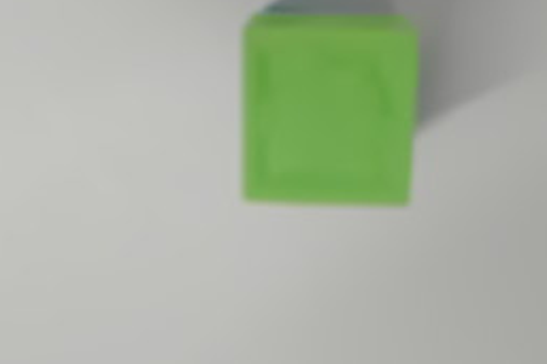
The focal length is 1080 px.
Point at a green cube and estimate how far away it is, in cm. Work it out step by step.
Position in the image: (328, 79)
Edges: (245, 106), (415, 111)
Apparent span = √((415 - 245)² + (111 - 106)²) = 170 px
Real span ≈ 5.2 cm
Distance = focal length · real span / apparent span = 1080 · 5.2 / 170 = 33.0 cm
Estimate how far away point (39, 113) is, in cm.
43.9
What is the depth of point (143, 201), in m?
0.450
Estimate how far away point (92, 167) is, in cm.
44.5
